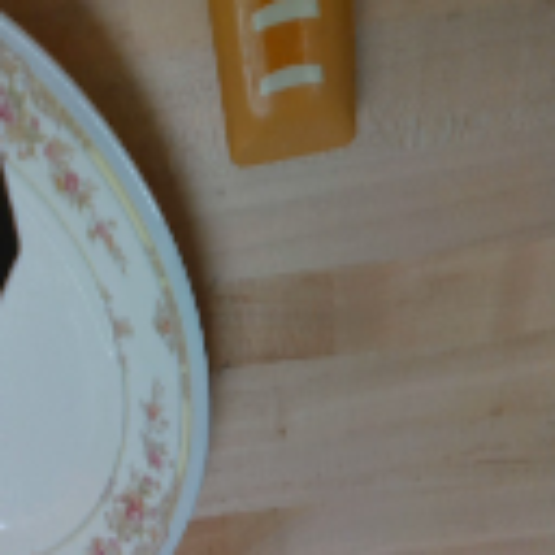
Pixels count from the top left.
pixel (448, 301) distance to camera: 23.5 cm
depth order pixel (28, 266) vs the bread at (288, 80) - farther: pixel (28, 266)
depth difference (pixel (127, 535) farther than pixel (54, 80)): 8.9 cm
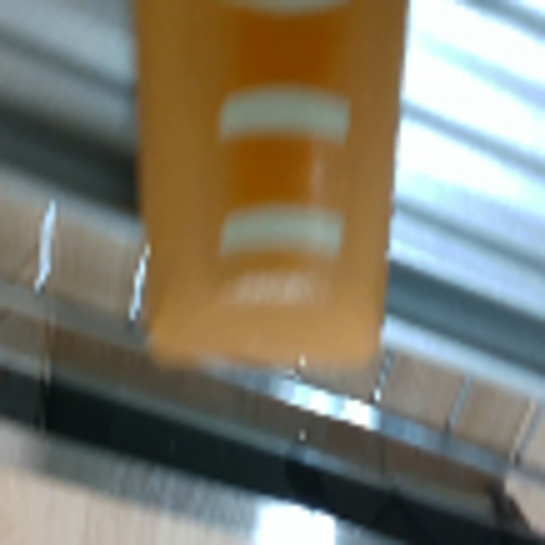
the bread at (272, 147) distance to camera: 10.8 cm
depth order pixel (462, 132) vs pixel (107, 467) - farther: pixel (107, 467)
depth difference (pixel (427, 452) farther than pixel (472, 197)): 9.4 cm
